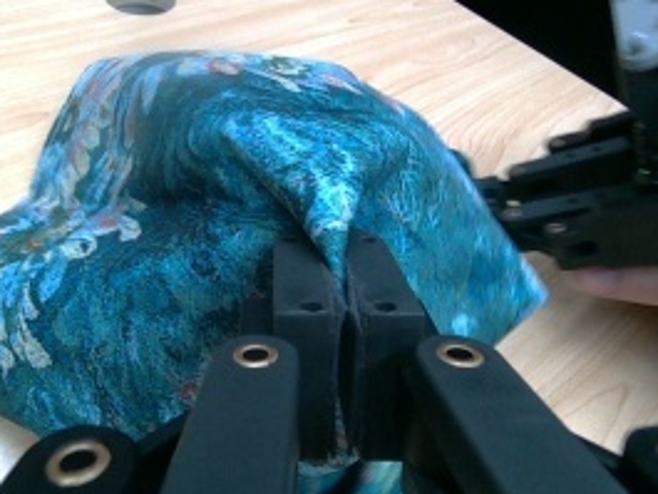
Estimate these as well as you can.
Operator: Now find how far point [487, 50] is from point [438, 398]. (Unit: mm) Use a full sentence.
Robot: Measured point to point, point [438, 398] and point [487, 50] are 421 millimetres apart.
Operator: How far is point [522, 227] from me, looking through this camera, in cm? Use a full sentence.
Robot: The distance from the camera to point [522, 227] is 22.7 centimetres.
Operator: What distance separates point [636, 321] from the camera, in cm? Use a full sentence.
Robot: Relative to the camera, point [636, 321] sits at a depth of 28.2 centimetres.
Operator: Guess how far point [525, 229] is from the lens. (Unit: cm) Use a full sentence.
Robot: In camera coordinates, point [525, 229] has a depth of 22.8 centimetres.
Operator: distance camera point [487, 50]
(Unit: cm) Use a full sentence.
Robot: Measured from the camera, point [487, 50] is 43.4 centimetres away.
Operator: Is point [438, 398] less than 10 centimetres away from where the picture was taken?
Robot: Yes
